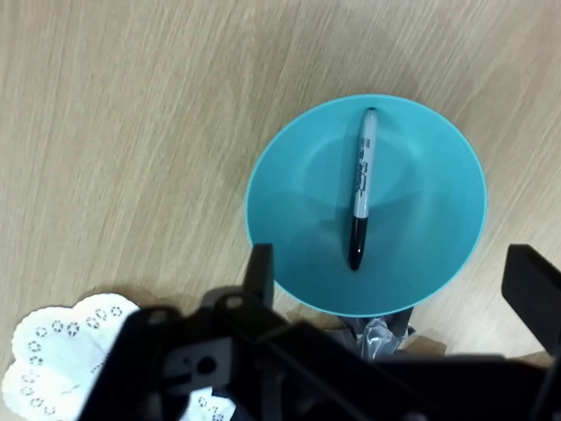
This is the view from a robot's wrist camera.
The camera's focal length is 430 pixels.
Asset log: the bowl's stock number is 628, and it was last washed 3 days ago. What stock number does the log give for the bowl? 628
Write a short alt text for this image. A capped marker lies in a round teal bowl on a wood-grain surface, with black gripper parts in the foreground.
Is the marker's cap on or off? on
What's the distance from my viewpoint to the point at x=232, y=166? 35.9 centimetres, roughly.
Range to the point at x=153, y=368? Close to 9.2 centimetres.
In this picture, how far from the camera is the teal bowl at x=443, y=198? 33.7 centimetres.
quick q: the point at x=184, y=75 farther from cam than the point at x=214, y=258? no
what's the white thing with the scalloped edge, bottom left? looks like a paper doily
